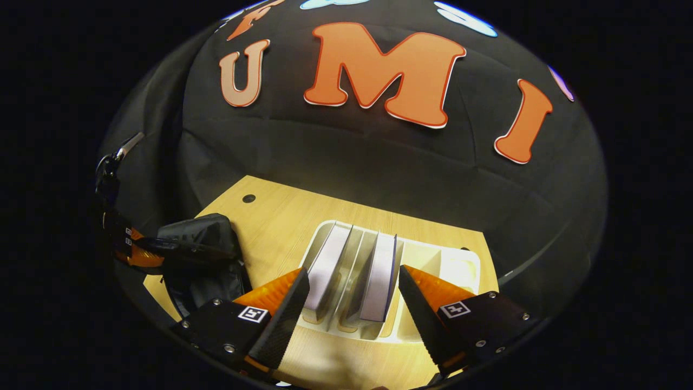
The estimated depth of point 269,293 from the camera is 0.096 meters.
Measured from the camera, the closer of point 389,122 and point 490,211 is point 389,122.
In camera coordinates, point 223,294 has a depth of 0.267 meters.
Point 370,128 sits 0.423 meters from the camera.
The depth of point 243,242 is 0.451 meters.
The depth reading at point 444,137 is 0.372 meters.
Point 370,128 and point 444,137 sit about 0.197 meters from each other.
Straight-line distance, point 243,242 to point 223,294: 0.211 meters.
